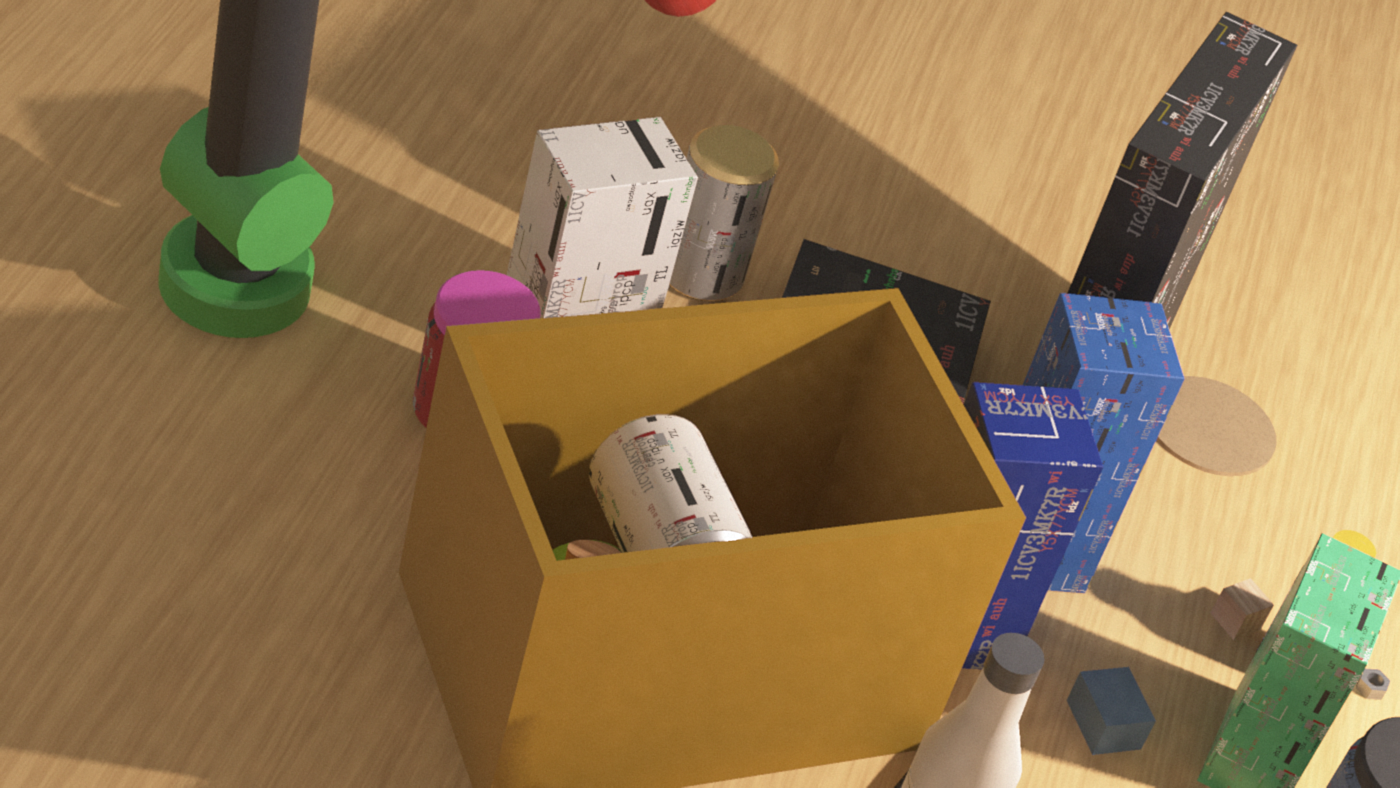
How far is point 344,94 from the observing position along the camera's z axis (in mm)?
2050

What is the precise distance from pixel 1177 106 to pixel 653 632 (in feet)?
1.764

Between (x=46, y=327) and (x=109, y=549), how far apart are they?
20.7cm

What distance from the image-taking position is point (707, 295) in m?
1.954

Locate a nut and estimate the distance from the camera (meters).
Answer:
(1376, 680), 1.818 meters

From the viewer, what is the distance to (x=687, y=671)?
1.541m

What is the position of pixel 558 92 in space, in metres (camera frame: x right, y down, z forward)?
(-0.114, -0.242, 2.109)

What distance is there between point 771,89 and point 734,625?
755mm

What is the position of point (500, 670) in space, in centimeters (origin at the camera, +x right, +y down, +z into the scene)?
(-11.6, 16.0, 152.1)

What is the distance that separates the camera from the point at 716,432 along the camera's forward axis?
1.698 meters

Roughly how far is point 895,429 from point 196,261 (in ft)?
1.681

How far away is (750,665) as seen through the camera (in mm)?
1559

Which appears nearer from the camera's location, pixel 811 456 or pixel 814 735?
pixel 814 735

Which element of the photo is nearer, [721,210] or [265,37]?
[265,37]

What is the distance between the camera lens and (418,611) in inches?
65.80

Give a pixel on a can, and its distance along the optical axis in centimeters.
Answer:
[723, 211], 189.8 centimeters

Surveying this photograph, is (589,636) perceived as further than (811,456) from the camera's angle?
No

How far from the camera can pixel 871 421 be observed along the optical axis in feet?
5.584

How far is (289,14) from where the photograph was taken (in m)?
1.670
